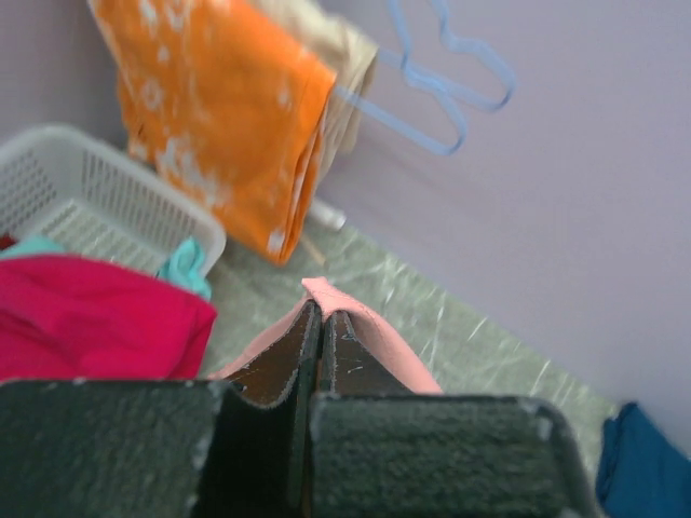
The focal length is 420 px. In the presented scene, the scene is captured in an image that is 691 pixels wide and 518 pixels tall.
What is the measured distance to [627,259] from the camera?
0.566 metres

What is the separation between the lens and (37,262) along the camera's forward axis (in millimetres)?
386

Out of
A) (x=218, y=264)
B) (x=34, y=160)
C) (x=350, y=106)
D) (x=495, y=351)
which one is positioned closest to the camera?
(x=350, y=106)

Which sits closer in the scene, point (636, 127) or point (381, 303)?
point (636, 127)

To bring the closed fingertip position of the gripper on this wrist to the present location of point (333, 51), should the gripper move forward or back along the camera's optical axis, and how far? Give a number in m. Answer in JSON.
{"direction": "forward", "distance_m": 0.233}

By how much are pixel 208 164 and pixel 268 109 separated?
0.133 m

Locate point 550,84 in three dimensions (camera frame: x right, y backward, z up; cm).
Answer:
(22.1, -44.8, 19.0)

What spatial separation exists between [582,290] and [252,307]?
496 millimetres

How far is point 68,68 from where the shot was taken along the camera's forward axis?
47.9 cm

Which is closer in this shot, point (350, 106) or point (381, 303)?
point (350, 106)

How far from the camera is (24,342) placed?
376 millimetres

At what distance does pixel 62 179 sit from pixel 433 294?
0.586 metres

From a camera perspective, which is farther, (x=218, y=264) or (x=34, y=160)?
(x=218, y=264)

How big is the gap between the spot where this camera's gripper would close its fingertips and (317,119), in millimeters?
274

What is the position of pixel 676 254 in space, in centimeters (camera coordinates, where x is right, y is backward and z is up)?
(42.1, -52.9, 1.0)

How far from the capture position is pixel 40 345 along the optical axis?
375mm

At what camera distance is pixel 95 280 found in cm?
39.3

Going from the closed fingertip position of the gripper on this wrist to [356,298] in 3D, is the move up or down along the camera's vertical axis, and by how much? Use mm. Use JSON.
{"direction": "down", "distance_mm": 41}

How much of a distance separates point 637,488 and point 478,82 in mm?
706

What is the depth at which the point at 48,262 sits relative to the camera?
390mm

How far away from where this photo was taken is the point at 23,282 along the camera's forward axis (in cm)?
36.0

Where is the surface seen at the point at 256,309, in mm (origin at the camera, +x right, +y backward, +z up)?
(-127, -612, -69)

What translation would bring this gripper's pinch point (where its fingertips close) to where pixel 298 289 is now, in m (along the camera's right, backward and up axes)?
(-0.064, -0.501, -0.025)

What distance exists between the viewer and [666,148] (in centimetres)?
44.7

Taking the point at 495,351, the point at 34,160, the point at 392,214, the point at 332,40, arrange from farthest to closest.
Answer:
the point at 495,351, the point at 392,214, the point at 34,160, the point at 332,40

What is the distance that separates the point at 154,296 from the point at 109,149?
0.742 feet

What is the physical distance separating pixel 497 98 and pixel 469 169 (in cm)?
10.6
